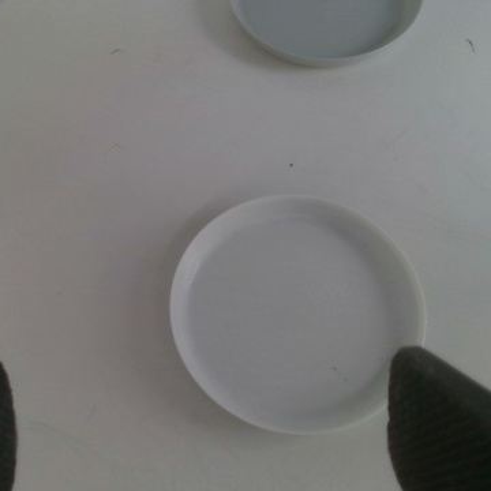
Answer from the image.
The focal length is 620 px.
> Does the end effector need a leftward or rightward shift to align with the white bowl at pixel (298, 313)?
right
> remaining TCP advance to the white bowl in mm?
approximately 311mm
